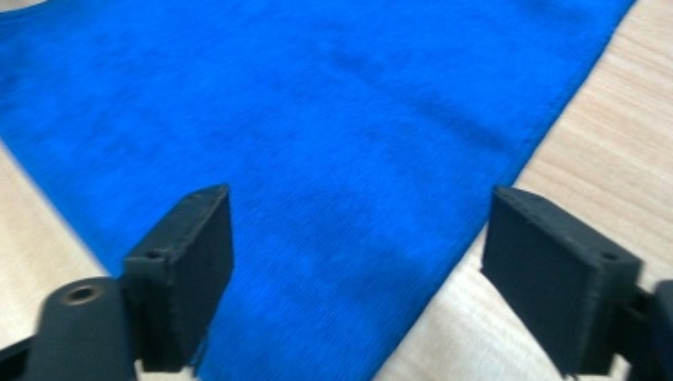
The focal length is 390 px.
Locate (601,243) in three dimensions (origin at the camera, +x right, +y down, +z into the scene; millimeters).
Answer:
(48, 10, 71)

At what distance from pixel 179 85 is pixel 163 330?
0.571 feet

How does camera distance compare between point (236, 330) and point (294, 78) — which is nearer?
point (236, 330)

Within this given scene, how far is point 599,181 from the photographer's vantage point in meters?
0.17

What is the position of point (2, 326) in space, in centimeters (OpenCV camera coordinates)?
(-13.6, 5.6, 15.2)

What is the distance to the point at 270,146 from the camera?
18.4cm

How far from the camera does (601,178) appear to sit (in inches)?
6.60

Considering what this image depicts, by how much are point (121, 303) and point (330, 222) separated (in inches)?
4.26

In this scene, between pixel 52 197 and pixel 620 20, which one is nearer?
pixel 52 197

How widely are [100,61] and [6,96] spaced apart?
0.06 metres

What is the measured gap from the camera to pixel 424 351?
13.9 cm

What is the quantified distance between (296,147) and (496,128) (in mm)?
94

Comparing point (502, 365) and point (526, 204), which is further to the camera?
point (502, 365)

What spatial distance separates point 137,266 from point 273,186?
4.40 inches

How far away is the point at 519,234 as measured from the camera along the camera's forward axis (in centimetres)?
8.6

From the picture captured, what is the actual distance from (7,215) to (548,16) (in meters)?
0.30

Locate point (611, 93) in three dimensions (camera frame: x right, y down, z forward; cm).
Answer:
(13.3, -4.7, 18.9)

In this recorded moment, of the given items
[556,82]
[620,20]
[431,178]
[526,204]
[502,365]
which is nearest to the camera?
[526,204]

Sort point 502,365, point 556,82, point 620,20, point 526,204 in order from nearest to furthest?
1. point 526,204
2. point 502,365
3. point 556,82
4. point 620,20

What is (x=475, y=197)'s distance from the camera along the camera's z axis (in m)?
0.16

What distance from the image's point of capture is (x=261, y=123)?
19.1cm

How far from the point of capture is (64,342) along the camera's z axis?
5.2cm

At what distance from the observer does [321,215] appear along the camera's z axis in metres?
0.17
